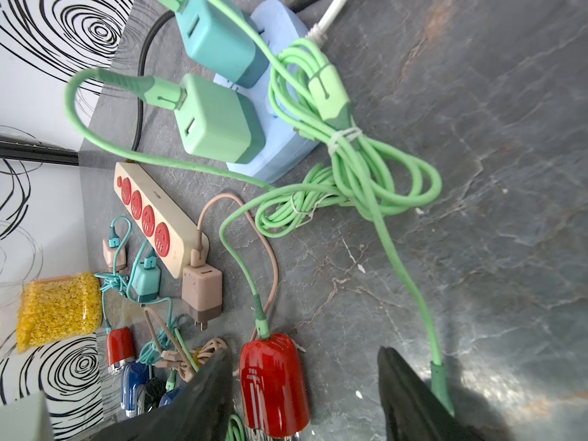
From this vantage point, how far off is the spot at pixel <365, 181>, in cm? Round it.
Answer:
10 cm
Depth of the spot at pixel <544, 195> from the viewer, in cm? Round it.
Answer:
10 cm
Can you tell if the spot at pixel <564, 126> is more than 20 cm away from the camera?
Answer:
No
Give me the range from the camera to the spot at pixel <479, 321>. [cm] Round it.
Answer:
12 cm
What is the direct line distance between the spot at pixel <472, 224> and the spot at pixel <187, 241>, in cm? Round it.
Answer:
25 cm
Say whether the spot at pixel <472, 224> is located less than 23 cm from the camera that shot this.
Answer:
Yes
